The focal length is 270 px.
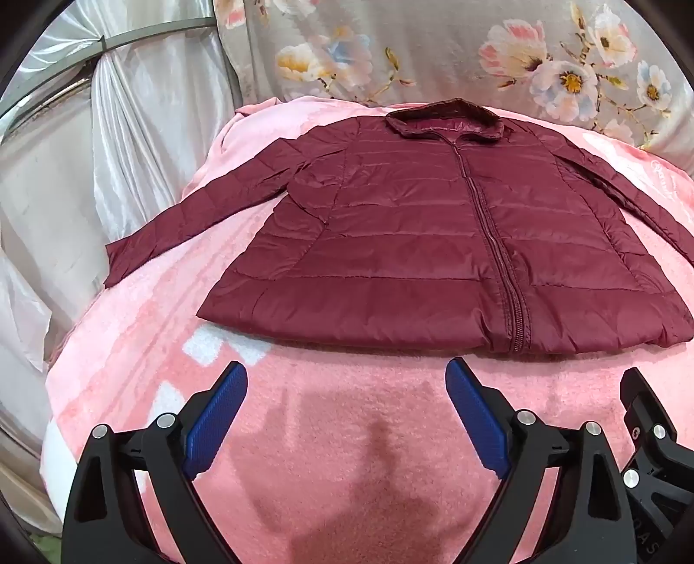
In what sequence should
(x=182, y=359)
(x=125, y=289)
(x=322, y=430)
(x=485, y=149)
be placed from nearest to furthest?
1. (x=322, y=430)
2. (x=182, y=359)
3. (x=125, y=289)
4. (x=485, y=149)

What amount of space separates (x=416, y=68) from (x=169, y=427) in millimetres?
768

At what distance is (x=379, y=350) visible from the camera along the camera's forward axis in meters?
0.19

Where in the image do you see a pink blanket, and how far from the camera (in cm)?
(347, 434), 15.7 cm

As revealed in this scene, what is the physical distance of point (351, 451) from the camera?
0.486 ft

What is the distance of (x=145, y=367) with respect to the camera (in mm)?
215

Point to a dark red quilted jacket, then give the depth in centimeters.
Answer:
(416,234), 24.3 centimeters

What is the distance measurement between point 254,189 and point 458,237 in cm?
33.2

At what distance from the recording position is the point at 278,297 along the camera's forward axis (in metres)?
0.21

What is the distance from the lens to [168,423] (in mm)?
64

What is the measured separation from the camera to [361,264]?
220 mm

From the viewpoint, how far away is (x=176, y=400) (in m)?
0.19

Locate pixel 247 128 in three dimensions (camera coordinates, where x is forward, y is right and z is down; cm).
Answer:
(55.5, -25.6, -41.2)

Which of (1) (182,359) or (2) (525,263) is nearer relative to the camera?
(2) (525,263)

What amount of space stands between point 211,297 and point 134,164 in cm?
43.7

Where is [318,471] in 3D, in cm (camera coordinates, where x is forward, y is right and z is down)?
(14.2, -1.9, 11.4)

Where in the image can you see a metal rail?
(152,32)

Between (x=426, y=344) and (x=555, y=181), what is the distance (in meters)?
0.35

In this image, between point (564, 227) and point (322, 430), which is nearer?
point (322, 430)

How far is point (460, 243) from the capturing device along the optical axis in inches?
8.57
